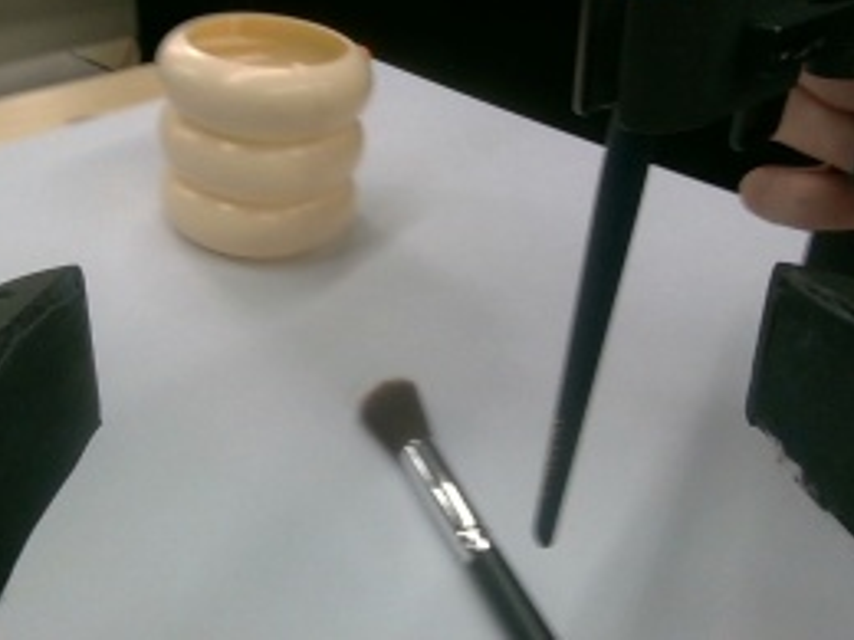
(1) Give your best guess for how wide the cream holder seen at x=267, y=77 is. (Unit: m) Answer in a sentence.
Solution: The cream holder seen at x=267, y=77 has a width of 0.096 m.
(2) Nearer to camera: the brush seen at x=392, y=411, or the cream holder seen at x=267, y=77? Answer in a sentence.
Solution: Between the brush seen at x=392, y=411 and the cream holder seen at x=267, y=77, the one more in the foreground is the brush.
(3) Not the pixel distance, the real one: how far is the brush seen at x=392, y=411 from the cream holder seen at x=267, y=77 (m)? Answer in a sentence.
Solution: In the real scene, the brush seen at x=392, y=411 and the cream holder seen at x=267, y=77 are separated by 0.150 m, point to point.
